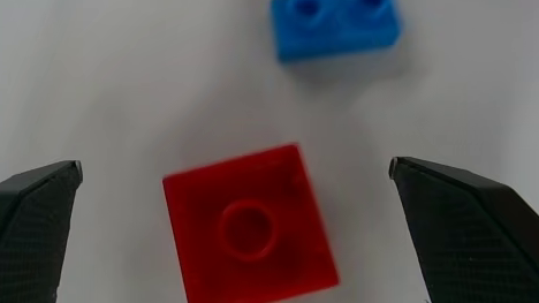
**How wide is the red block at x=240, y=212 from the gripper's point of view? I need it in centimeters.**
around 3.4cm

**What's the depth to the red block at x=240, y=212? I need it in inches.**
around 4.6in

